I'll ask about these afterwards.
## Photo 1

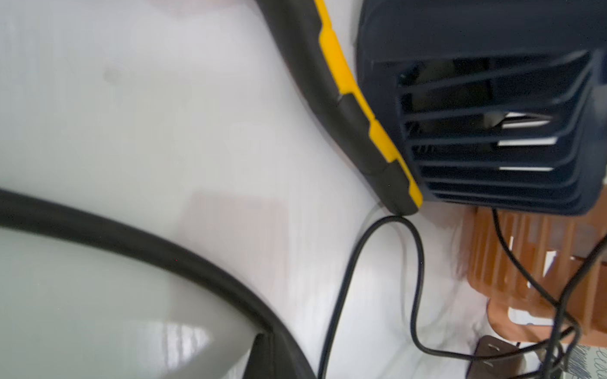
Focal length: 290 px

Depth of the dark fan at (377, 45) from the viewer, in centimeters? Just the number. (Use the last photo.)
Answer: 10.8
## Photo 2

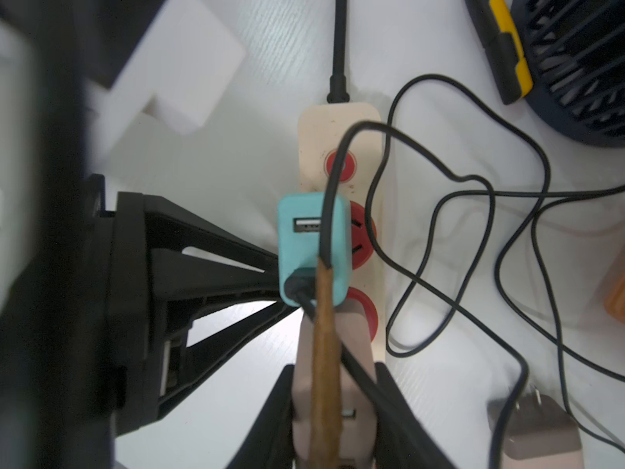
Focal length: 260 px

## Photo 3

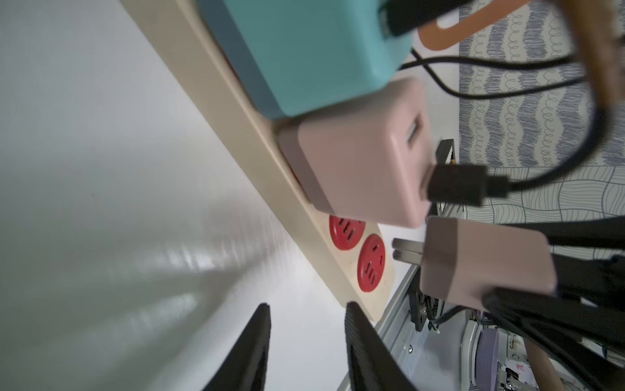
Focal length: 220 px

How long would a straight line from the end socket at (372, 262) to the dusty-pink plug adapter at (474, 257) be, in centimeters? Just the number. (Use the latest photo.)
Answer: 6.4
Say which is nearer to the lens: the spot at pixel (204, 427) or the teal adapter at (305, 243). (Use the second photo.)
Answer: teal adapter at (305, 243)
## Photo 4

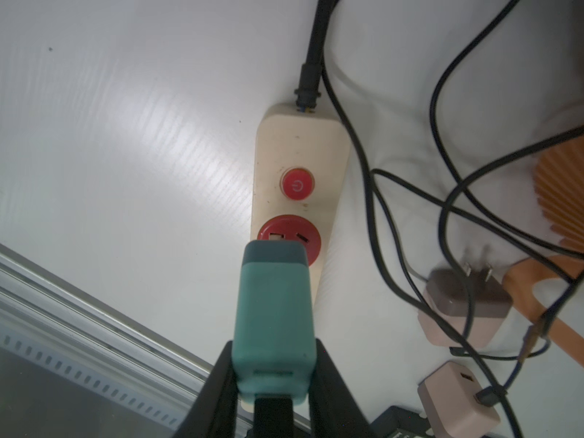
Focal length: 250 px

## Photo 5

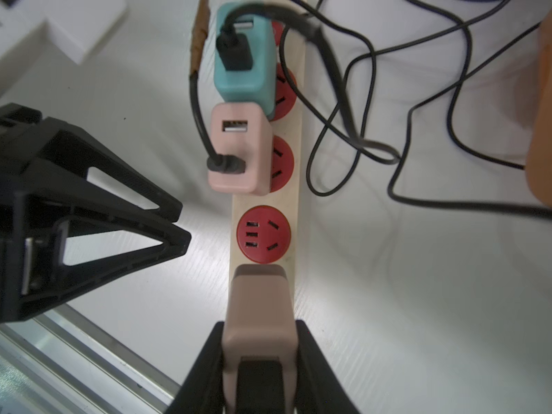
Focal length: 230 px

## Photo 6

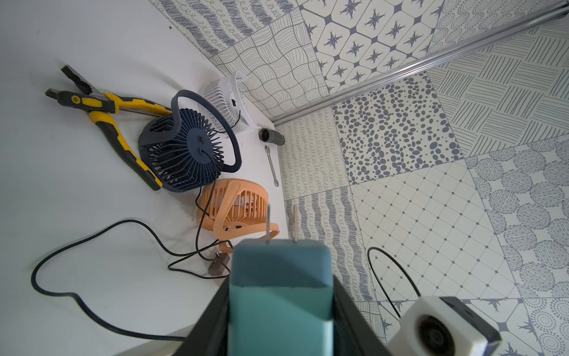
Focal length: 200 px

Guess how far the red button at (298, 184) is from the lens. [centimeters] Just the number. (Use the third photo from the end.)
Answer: 12.3
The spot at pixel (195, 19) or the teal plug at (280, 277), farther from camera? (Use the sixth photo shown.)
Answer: spot at pixel (195, 19)
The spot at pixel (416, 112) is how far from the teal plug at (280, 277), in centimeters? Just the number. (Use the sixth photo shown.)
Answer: 81.2
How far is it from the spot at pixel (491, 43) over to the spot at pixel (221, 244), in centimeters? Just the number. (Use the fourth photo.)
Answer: 18.3
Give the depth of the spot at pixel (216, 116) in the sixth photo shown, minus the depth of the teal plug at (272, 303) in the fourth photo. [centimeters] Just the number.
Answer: 31.6
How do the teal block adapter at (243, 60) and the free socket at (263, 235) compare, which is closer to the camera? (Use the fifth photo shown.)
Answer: teal block adapter
